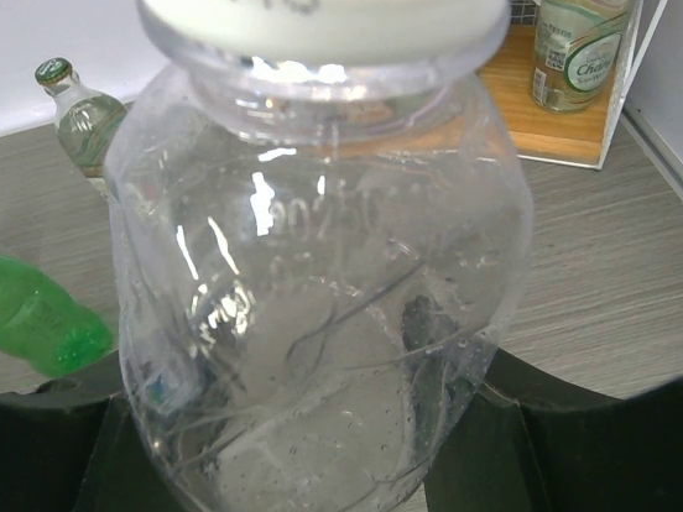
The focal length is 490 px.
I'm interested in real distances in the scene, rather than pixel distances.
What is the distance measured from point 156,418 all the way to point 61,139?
1.286ft

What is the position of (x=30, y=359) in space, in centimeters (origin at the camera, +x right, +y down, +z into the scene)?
(-22.8, 7.6, 34.8)

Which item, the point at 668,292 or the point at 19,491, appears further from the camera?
the point at 668,292

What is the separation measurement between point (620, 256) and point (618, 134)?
0.138 m

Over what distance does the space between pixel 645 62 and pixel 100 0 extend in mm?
586

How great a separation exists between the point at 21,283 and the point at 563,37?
44.6 centimetres

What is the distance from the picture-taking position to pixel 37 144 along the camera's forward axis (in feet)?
1.933

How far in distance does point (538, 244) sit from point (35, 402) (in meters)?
0.388

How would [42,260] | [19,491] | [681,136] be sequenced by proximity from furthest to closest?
[42,260] > [681,136] > [19,491]

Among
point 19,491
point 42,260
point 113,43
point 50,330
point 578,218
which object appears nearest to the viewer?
point 19,491

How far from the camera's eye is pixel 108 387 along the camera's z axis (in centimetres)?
7.5

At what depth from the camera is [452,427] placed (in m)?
0.091

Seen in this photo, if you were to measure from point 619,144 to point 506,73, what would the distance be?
13.1 cm

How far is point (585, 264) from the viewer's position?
14.89 inches

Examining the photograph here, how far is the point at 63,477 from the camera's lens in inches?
2.24

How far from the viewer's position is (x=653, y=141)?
1.465ft

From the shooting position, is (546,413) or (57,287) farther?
(57,287)

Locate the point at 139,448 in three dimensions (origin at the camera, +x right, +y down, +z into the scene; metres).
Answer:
(-0.031, 0.030, 0.075)

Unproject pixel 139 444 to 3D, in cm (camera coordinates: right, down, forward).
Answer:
(-3.1, 2.9, 7.5)

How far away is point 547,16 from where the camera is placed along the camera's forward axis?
39.1 centimetres

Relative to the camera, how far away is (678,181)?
40.5 cm

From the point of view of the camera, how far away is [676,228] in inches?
15.05

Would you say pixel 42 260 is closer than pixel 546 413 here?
No
